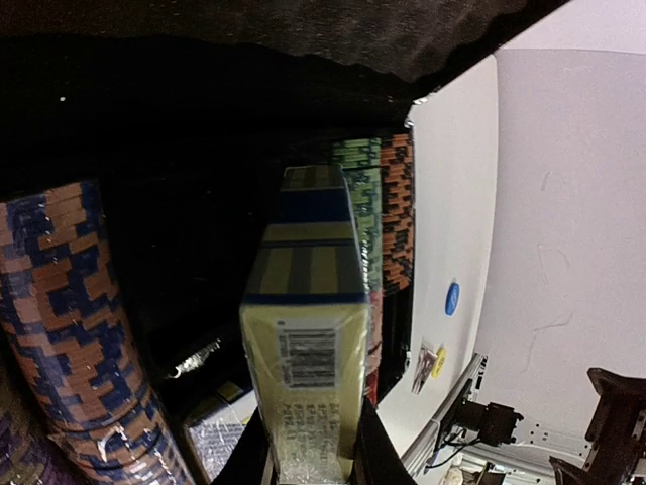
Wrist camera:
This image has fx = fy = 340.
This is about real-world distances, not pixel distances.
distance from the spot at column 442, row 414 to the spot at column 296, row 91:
0.650 meters
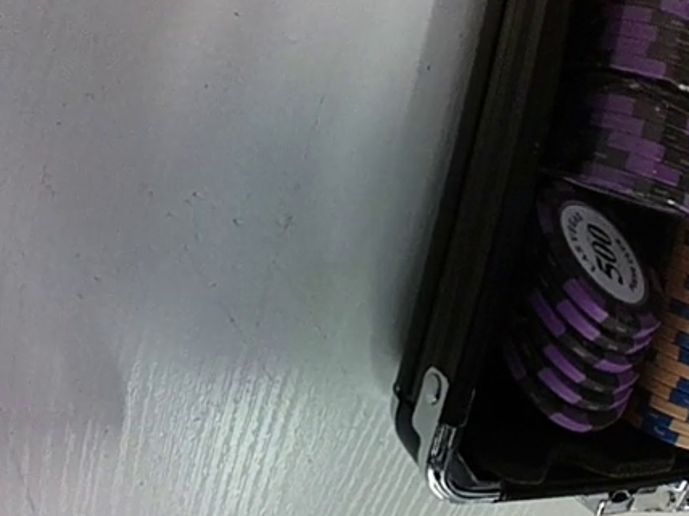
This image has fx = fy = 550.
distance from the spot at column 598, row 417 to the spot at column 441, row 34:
0.090 meters
